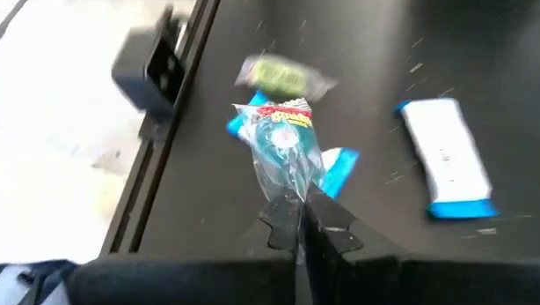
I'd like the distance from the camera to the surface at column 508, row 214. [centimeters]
17.1 cm

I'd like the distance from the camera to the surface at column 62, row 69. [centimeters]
134.7 cm

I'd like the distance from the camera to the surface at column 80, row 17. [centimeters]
151.3 cm

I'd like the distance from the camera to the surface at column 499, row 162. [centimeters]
18.6 cm

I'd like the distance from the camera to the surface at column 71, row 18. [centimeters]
151.2 cm

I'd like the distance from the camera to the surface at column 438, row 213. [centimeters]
16.9 cm

